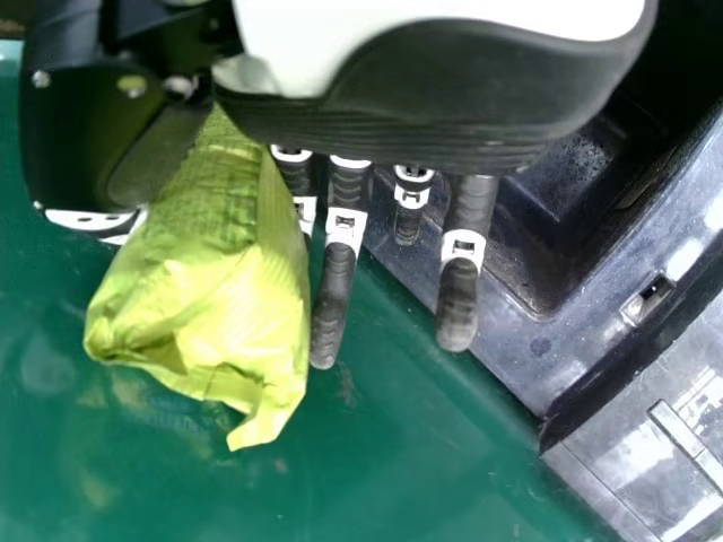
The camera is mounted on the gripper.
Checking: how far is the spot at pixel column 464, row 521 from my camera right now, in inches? 5 in.
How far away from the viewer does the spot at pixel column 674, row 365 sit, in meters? 0.12 m.
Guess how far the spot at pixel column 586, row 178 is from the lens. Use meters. 0.42 m.
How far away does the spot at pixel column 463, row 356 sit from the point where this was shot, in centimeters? 20 cm.
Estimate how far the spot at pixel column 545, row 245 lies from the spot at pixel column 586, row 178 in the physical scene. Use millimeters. 90 mm.
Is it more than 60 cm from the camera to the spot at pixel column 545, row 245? No.
